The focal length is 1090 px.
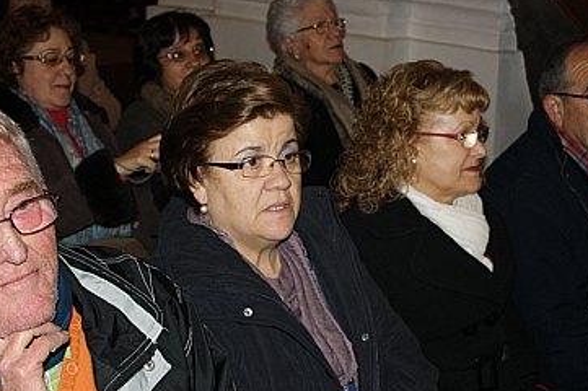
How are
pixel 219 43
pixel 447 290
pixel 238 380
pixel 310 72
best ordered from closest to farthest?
pixel 238 380 < pixel 447 290 < pixel 310 72 < pixel 219 43

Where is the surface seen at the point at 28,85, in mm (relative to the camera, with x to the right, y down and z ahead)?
(-880, -364, 3647)

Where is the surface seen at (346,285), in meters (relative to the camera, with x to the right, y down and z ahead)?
(0.12, 0.21, 2.55)

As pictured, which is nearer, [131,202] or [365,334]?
[365,334]

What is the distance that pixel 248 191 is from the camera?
7.82 feet

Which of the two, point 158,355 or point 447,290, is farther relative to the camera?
point 447,290

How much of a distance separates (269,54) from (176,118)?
2.85 metres

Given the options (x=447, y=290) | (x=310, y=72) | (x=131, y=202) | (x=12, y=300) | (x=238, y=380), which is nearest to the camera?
(x=12, y=300)

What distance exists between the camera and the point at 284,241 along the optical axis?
102 inches

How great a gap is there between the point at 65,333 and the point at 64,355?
12 centimetres

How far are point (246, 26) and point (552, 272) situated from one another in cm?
269

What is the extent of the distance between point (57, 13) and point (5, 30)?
0.74 ft

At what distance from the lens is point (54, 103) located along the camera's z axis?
143 inches

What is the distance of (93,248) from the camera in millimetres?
2240

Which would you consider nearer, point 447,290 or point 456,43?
point 447,290

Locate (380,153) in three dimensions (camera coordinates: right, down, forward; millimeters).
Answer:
(229, -110, 2881)

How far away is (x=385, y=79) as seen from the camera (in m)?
2.95

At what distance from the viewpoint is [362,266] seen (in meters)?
2.65

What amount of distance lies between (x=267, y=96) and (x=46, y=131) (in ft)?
4.42

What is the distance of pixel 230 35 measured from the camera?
5.37 m

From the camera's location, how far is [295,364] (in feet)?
7.69

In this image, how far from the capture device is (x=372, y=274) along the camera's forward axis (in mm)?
2853

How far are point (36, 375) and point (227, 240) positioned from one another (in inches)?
30.1
